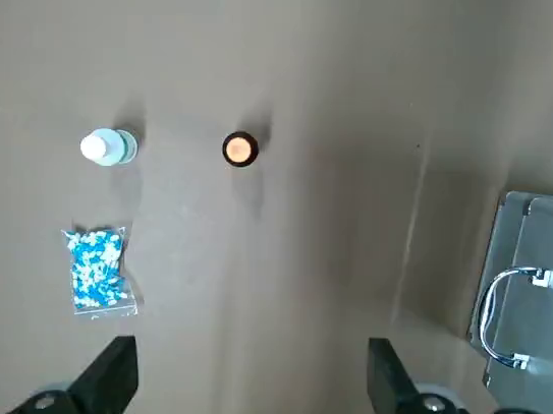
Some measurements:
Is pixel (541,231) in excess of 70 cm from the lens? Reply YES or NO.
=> NO
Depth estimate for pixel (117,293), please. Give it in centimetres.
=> 58.2 cm
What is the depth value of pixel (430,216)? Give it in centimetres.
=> 58.7 cm
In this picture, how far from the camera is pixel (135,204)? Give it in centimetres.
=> 56.7 cm
